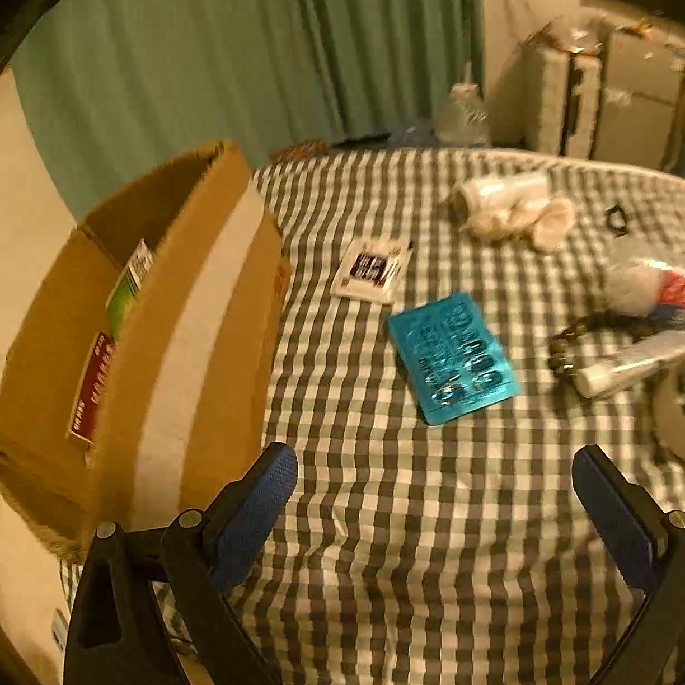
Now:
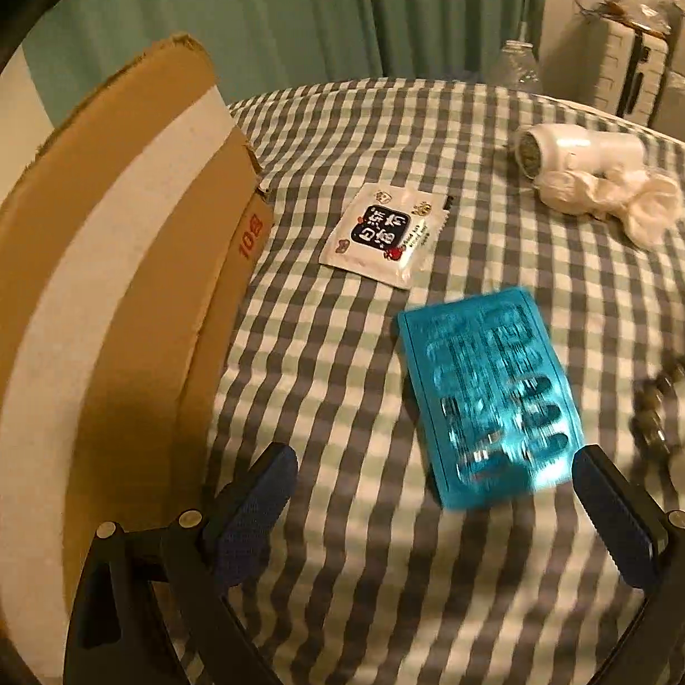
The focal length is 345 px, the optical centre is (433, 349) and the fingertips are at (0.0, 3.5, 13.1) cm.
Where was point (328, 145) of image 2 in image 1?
[321, 212]
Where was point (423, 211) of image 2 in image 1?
[395, 253]
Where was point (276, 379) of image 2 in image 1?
[311, 369]
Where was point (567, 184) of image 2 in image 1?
[488, 220]
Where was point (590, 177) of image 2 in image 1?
[505, 211]
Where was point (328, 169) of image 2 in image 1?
[325, 231]
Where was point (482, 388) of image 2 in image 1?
[444, 352]
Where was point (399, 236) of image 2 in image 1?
[381, 271]
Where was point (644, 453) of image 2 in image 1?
[560, 381]
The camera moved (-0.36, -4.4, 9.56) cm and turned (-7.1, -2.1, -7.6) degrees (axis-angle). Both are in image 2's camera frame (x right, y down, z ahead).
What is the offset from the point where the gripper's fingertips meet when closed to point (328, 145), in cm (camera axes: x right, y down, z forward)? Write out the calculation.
Match in image 1: (321, 212)
Lens distortion: too large to triangulate
Depth by eye ≈ 22.8 cm
Right of the camera ≈ -8.3 cm
Down from the camera ≈ -16.1 cm
Offset = (right, down, depth) − fingertips = (-8.3, -16.1, 22.8) − (0.0, 3.5, 13.1) = (-8.3, -19.6, 9.7) cm
Would closing now pinch that exact spot? no
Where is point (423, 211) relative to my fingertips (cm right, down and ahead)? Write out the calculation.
Match in image 1: (395, 253)
Lens distortion: small
With the camera's turn undone = (395, 253) rotated by (7.1, 2.1, 7.6) degrees = (423, 202)
Shift in y = 202 − 211 = -9 px, too small to triangulate
Depth by eye ≈ 19.3 cm
Right of the camera ≈ -0.6 cm
Down from the camera ≈ -8.2 cm
Offset = (right, down, depth) − fingertips = (-0.6, -8.2, 19.3) − (0.0, 3.5, 13.1) = (-0.6, -11.7, 6.2) cm
Would closing now pinch that exact spot? no
